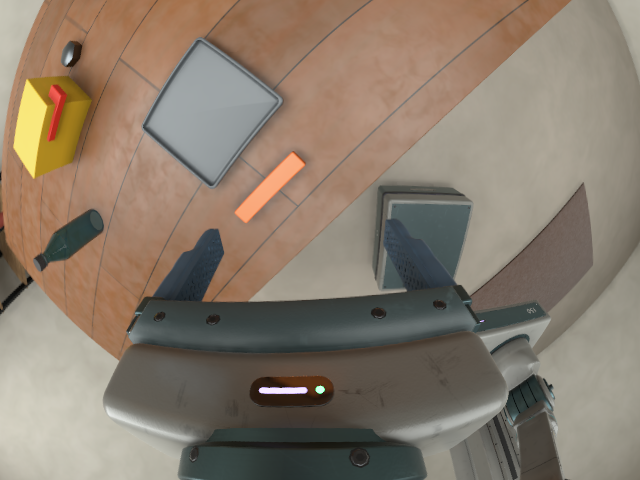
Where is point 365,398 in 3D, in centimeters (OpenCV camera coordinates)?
(1.0, 3.5, 4.6)

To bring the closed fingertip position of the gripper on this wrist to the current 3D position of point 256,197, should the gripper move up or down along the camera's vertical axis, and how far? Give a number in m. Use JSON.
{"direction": "up", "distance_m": 0.060}

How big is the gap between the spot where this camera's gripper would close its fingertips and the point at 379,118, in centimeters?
23.6

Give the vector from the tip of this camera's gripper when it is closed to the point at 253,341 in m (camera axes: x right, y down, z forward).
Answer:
(-0.006, 0.030, -0.101)

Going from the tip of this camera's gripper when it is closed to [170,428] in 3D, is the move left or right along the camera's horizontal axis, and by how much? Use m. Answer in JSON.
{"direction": "left", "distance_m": 0.022}

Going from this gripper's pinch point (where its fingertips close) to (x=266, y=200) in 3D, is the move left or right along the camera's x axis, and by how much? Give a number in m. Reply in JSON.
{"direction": "left", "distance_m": 0.066}

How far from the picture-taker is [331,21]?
24.0 centimetres

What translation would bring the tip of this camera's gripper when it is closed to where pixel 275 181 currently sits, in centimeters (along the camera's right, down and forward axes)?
(-5.1, -8.0, 17.5)

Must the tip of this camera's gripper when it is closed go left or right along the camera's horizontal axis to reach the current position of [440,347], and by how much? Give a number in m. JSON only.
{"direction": "right", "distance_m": 0.044}

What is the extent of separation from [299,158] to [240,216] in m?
0.13

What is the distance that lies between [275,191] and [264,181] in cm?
2.1

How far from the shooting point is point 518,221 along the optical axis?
128.2 centimetres

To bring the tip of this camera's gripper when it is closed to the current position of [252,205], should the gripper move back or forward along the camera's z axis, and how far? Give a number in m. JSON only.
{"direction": "forward", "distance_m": 0.193}

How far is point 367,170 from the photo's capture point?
0.34m

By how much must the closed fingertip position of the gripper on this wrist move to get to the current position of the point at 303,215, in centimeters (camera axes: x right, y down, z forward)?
(-1.3, -3.5, 21.3)

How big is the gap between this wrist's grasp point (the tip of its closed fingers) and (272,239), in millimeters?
243

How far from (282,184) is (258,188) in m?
0.04

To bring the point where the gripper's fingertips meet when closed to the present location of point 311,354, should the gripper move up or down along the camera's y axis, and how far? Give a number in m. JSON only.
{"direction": "down", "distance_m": 0.031}

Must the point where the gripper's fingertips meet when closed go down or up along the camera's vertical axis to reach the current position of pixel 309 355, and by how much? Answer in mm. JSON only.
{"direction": "down", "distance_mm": 32}

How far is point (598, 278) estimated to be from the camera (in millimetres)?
1556
